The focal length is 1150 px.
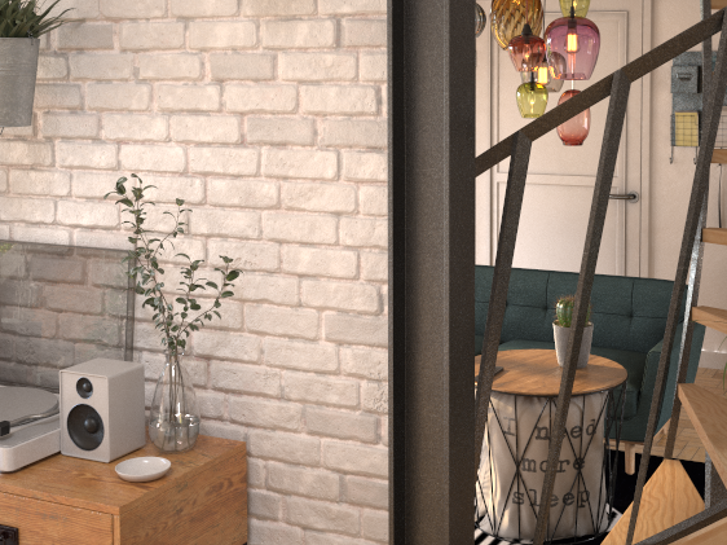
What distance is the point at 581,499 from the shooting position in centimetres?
442

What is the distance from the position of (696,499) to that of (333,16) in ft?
5.39

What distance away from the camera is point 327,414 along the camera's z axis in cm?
259

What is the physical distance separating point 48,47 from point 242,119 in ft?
1.93

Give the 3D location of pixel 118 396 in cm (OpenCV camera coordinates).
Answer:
(-52, 26, 255)

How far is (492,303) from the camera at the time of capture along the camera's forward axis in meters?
2.55

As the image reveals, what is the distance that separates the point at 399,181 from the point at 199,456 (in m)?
0.76

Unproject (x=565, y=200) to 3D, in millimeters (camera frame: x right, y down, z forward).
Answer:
(1277, -454, 7170)

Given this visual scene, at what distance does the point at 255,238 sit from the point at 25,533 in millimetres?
760

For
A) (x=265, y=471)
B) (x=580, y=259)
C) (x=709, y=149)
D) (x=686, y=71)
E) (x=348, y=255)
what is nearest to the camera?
(x=709, y=149)

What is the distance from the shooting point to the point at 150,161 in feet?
8.92

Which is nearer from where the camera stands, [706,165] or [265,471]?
[706,165]

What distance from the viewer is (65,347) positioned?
289cm

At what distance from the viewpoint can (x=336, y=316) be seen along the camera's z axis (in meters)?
2.54

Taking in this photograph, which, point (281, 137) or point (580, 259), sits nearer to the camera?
point (281, 137)

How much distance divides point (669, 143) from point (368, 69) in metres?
4.78

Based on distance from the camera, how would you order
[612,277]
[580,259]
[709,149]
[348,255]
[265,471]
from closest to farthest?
[709,149], [348,255], [265,471], [612,277], [580,259]

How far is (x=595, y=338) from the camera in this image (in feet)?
18.6

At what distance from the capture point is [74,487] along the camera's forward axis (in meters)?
2.42

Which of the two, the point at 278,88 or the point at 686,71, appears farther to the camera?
the point at 686,71

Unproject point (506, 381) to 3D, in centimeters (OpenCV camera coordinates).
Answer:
(55, 42, 445)

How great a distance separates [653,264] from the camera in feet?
22.9
